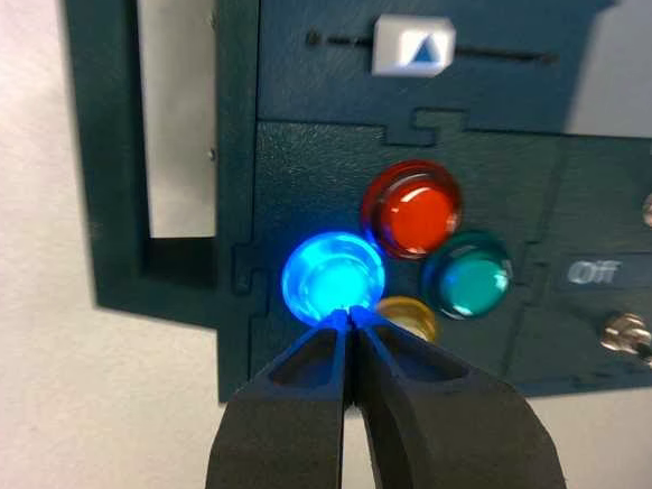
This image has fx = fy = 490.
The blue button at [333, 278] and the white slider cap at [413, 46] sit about 6.9cm from each other.
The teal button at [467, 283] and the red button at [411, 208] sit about 3.5cm from each other.
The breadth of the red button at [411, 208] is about 3.0cm.
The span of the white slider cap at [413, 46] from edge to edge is 1.5cm.
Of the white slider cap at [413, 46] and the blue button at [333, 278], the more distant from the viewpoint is the blue button.
